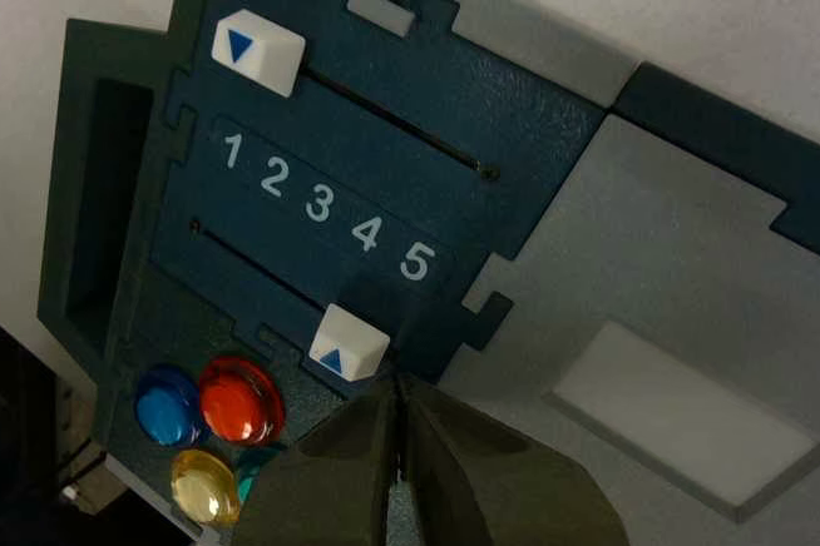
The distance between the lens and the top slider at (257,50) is twelve centimetres.
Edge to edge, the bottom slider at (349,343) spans two centimetres.
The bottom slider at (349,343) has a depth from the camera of fourteen centimetres.
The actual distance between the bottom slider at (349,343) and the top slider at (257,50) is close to seven centimetres.
